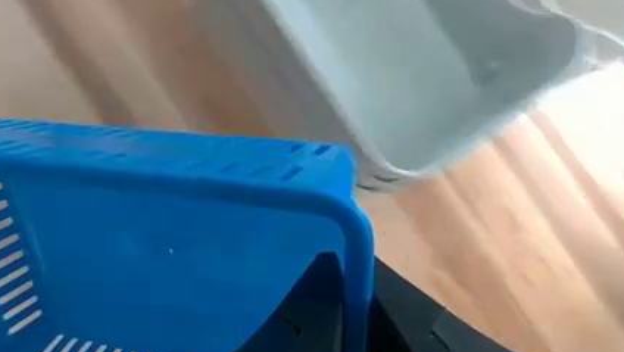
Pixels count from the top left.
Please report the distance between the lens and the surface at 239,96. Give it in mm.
It's about 331 millimeters away.
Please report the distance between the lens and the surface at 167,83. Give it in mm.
It's about 320 millimeters away.
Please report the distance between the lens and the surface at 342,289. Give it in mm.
It's about 85 millimeters away.
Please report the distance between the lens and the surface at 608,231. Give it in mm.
It's about 384 millimeters away.
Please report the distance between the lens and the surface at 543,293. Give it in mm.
It's about 357 millimeters away.
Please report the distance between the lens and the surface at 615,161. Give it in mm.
It's about 401 millimeters away.
